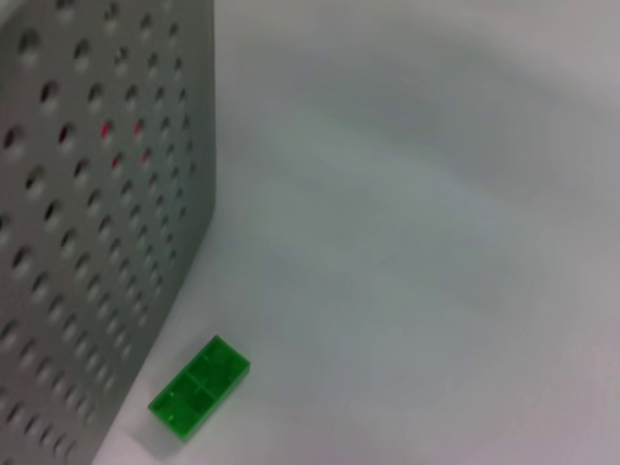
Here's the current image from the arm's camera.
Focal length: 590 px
- the green block at [199, 387] z-depth: 192mm
- the wall at [98, 195] z-depth: 122mm
- depth at the point at [61, 62]: 94mm
- the green block at [199, 387] to the wall at [98, 195] straight line: 91mm
- depth of the point at [226, 253]: 227mm
- line length the point at [126, 317] to the point at [141, 128]: 56mm
- depth diff the point at [126, 317] - the point at [24, 449]: 33mm
- farther of the point at [363, 407] and the point at [141, 128]: The point at [363, 407]
